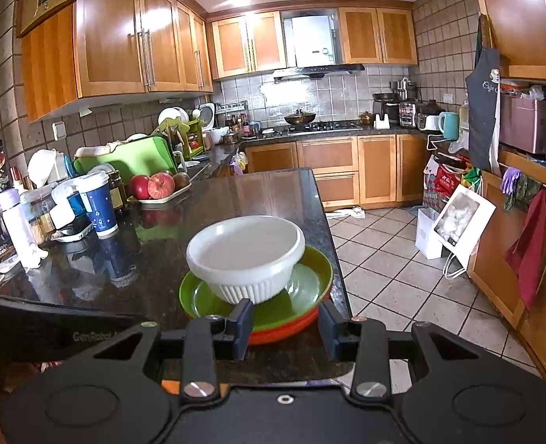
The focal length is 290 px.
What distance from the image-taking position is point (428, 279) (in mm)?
1898

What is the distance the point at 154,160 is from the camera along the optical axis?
98.6 cm

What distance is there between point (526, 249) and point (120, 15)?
2.384 m

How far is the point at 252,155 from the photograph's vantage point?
296.8 cm

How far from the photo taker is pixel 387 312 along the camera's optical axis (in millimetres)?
1680

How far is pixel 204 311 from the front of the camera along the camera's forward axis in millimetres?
341

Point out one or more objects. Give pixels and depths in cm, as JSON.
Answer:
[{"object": "blue paper cup", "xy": [100, 207], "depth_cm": 64.8}, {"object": "dark granite counter", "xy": [154, 259], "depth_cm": 51.8}, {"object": "white ribbed bowl", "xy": [246, 257], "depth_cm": 37.1}, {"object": "orange plate", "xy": [280, 331], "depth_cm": 29.0}, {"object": "green plate", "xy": [300, 286], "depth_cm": 36.1}]

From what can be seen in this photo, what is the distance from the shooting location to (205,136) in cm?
268.1

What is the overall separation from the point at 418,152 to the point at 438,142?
77.3 centimetres

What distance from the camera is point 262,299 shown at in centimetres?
31.1

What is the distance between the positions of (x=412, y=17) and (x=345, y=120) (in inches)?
60.93

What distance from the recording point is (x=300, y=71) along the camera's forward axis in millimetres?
2820

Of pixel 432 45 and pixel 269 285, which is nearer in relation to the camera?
pixel 269 285

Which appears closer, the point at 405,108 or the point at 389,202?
the point at 405,108

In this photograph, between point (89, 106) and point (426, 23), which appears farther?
point (426, 23)

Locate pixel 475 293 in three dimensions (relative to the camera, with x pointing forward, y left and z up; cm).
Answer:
(163.5, -139.3, -47.9)

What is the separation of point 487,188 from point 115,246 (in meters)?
1.813

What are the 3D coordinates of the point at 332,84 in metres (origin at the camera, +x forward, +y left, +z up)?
(3.178, -0.686, 1.642)
